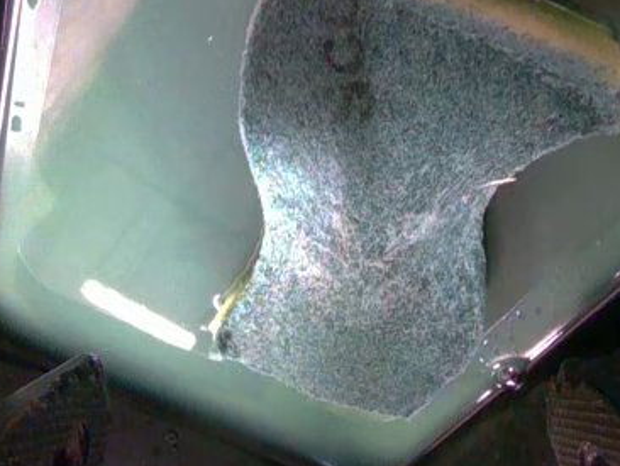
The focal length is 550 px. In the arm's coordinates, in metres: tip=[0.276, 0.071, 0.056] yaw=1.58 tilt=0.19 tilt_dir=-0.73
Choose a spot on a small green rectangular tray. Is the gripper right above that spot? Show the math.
Small green rectangular tray: at (141, 90)
Spot straight below the gripper: (345, 258)
Error right in the image ~ -0.057 m
Error up in the image ~ 0.024 m
Image right, in the arm's axes = (cos(yaw), sin(yaw)) = (cos(1.58), sin(1.58)) = (-0.009, 1.000)
Image up, in the arm's axes = (-sin(yaw), cos(yaw)) = (-1.000, -0.009)
Move = error right * image right + error up * image up = -0.057 * (-0.009, 1.000) + 0.024 * (-1.000, -0.009) = (-0.023, -0.057) m
Goal = tip + move = (0.276, 0.071) + (-0.023, -0.057) = (0.253, 0.014) m
Length of the move = sqrt((-0.023)**2 + (-0.057)**2) = 0.061 m
Lined up (within 0.02 m)? 0.061 >= 0.02, so no
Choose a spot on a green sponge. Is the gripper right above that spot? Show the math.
Green sponge: at (393, 175)
Spot straight below the gripper: (345, 258)
Error right in the image ~ 0.008 m
Error up in the image ~ 0.024 m
Image right, in the arm's axes = (cos(yaw), sin(yaw)) = (cos(1.58), sin(1.58)) = (-0.009, 1.000)
Image up, in the arm's axes = (-sin(yaw), cos(yaw)) = (-1.000, -0.009)
Move = error right * image right + error up * image up = 0.008 * (-0.009, 1.000) + 0.024 * (-1.000, -0.009) = (-0.024, 0.008) m
Goal = tip + move = (0.276, 0.071) + (-0.024, 0.008) = (0.252, 0.079) m
Length of the move = sqrt((-0.024)**2 + 0.008**2) = 0.025 m
Lined up (within 0.02 m)? 0.025 >= 0.02, so no
